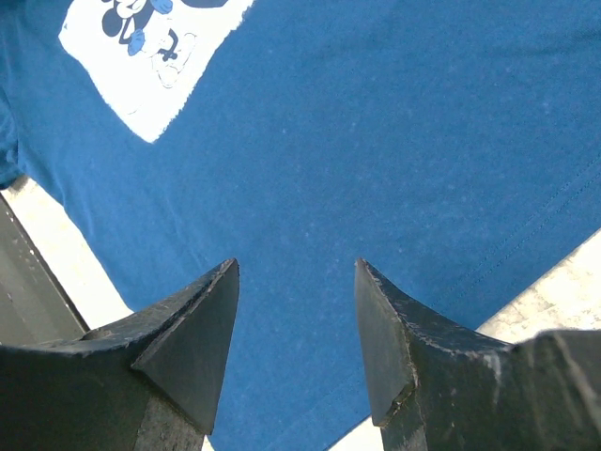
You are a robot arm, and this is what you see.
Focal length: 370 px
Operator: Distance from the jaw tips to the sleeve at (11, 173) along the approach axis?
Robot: 21 centimetres forward.
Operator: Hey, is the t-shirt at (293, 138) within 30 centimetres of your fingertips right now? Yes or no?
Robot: Yes.
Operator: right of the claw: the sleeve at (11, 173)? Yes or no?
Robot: No.
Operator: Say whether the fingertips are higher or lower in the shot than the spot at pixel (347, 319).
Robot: Higher.
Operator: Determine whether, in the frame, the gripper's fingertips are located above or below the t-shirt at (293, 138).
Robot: Below.
